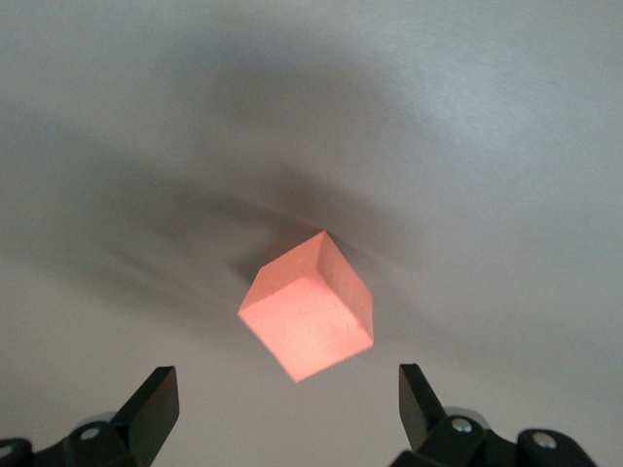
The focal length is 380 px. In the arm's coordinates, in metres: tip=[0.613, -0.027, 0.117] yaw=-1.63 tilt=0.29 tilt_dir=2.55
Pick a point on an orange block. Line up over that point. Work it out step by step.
Orange block: pixel (306, 305)
Spot straight below the gripper: (306, 310)
Offset right in the picture ≈ 0.000 m
Offset up in the picture ≈ 0.003 m
Picture right, in the arm's axes = (cos(yaw), sin(yaw)) = (cos(-1.63), sin(-1.63)) = (-0.059, -0.998)
Picture up, in the arm's axes = (-sin(yaw), cos(yaw)) = (0.998, -0.059)
Move = offset right × picture right + offset up × picture up = 0.000 × (-0.059, -0.998) + 0.003 × (0.998, -0.059) = (0.003, 0.000) m
New position = tip + move = (0.613, -0.027) + (0.003, 0.000) = (0.616, -0.027) m
Distance to move = √(0.003² + 0.000²) = 0.003 m
Already lined up (within 0.02 m)? 0.003 < 0.02, so yes
